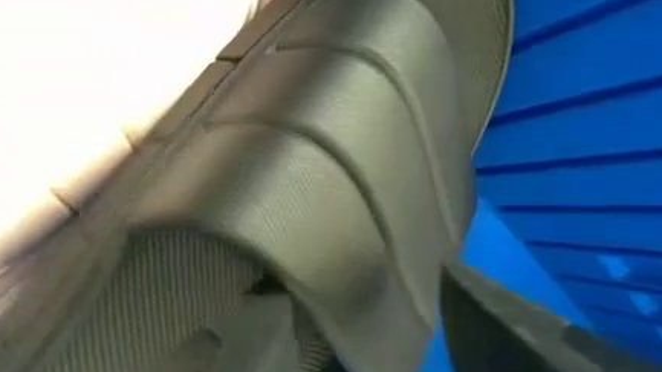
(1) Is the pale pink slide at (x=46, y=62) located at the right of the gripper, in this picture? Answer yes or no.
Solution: No
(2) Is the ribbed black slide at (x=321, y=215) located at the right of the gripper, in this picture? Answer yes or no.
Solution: No
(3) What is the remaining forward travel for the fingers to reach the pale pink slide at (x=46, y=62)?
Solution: 47 millimetres ahead.
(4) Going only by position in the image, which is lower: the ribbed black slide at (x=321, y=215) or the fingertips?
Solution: In the image, the fingertips appear lower than the ribbed black slide at (x=321, y=215).
